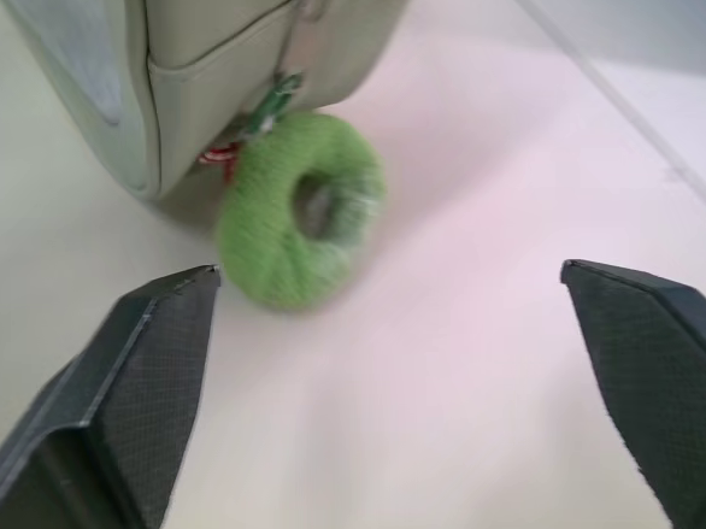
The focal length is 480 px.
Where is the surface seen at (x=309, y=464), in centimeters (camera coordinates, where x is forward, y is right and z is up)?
(14.2, -1.3, -6.0)

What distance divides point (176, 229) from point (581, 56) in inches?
9.42

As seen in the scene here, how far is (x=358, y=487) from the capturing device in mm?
144

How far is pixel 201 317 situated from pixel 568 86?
240 mm

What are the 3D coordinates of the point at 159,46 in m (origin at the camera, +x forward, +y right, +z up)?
(0.099, -0.041, 0.047)

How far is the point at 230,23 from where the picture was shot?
0.346ft

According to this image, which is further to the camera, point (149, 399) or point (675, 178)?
point (675, 178)

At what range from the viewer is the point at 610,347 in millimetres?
87

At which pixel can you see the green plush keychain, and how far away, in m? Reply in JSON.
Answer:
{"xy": [300, 211], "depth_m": 0.177}

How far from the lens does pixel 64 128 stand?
6.70 inches

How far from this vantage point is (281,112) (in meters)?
0.158

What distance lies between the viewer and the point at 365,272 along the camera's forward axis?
0.176 metres

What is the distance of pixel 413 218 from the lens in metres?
0.190

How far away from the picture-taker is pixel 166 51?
0.329ft

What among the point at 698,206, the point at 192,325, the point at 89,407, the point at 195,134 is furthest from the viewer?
the point at 698,206

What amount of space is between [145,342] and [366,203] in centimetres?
12.6

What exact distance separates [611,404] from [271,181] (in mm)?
119

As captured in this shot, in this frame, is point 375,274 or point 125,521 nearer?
point 125,521
